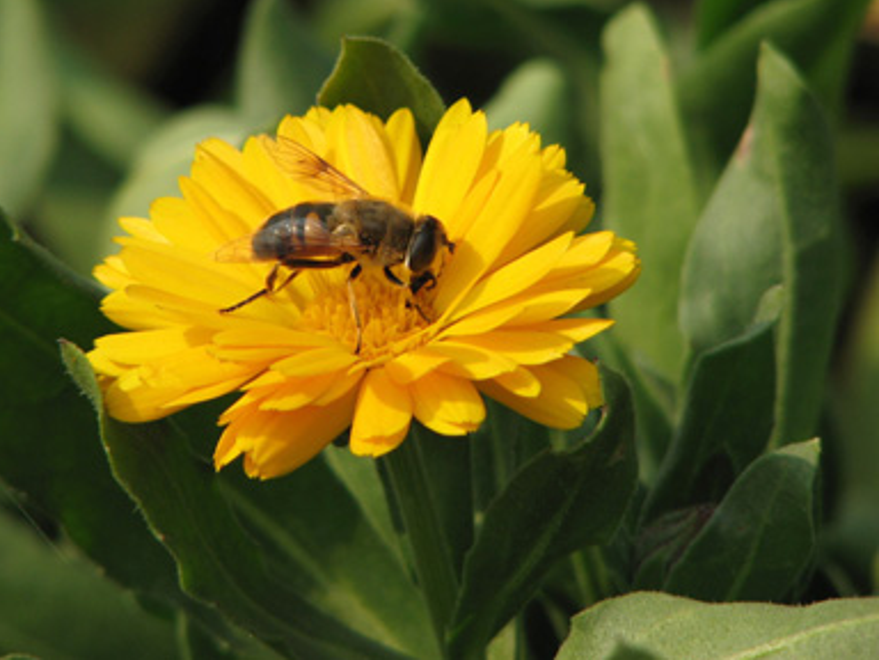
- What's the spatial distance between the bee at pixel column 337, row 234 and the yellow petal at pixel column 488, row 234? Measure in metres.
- 0.014 metres.
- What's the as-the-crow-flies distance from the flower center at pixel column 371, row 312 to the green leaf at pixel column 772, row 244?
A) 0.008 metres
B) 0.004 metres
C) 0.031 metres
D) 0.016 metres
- C
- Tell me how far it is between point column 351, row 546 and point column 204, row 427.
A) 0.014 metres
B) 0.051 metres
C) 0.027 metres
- A
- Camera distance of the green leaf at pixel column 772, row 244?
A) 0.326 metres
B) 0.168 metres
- B
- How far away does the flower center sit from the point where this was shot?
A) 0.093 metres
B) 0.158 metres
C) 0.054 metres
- B
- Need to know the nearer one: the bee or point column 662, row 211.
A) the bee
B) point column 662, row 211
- A
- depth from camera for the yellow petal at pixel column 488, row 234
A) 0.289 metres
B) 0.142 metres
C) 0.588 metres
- B
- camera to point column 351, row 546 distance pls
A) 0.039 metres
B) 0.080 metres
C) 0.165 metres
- C
